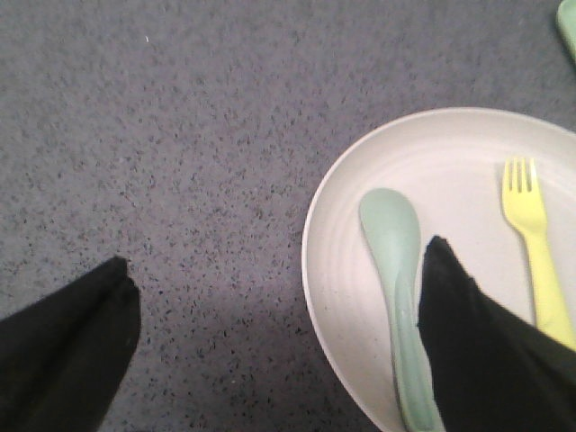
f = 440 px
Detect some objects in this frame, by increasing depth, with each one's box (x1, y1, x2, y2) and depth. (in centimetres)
- green plastic object: [359, 188, 444, 432], 27.6 cm
- yellow fork: [502, 158, 576, 350], 28.9 cm
- white plate: [302, 108, 576, 432], 31.0 cm

